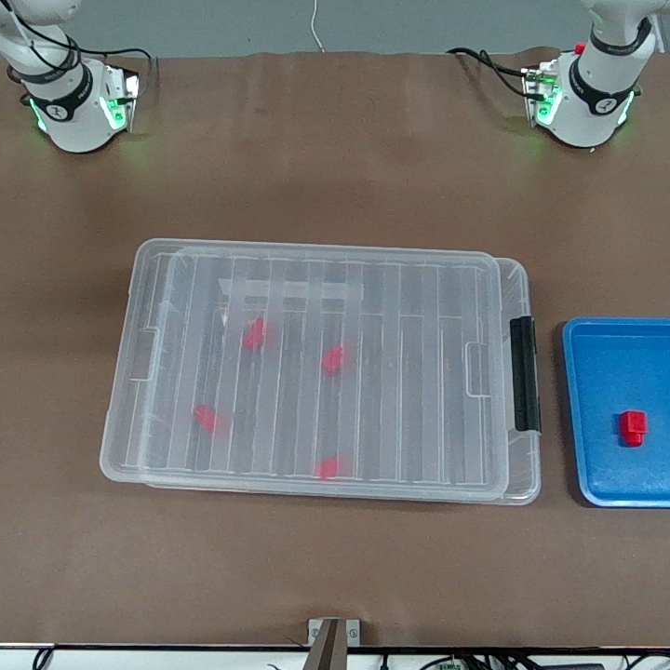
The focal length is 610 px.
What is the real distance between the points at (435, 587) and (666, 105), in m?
1.113
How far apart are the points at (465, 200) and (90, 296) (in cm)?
76.7
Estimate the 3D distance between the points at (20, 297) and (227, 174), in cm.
47.6
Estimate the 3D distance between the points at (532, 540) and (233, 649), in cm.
51.4
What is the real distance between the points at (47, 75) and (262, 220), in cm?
46.3
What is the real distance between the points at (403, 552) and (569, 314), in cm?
53.6
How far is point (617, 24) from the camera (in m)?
1.006
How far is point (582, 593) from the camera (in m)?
0.982
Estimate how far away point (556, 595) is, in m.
0.984
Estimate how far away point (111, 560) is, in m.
1.015
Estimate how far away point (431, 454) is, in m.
0.883
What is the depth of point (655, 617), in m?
0.968
